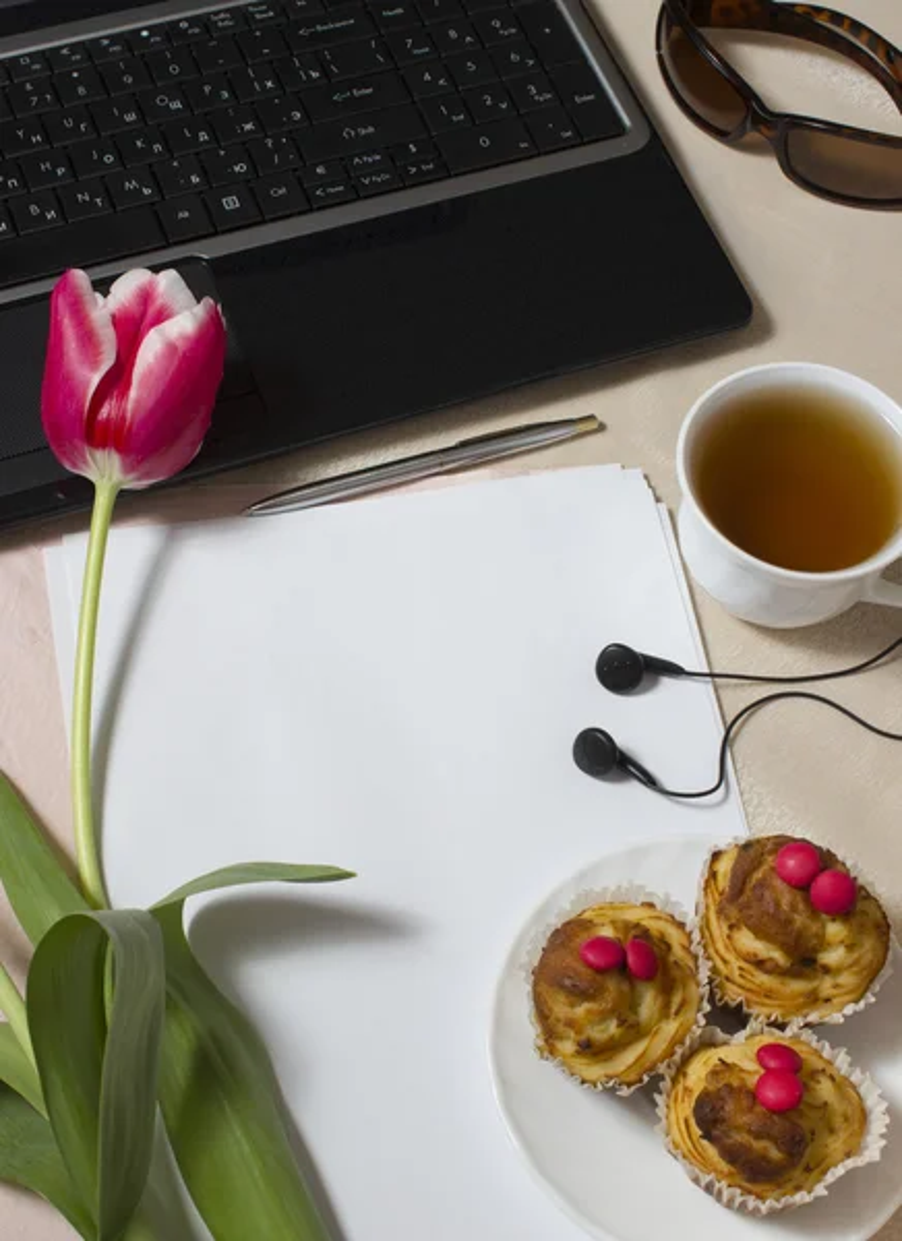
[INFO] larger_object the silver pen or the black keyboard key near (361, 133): The silver pen
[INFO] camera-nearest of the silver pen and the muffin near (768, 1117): The muffin
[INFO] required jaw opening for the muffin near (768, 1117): 2.7 inches
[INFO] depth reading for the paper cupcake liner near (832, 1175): 26.3 inches
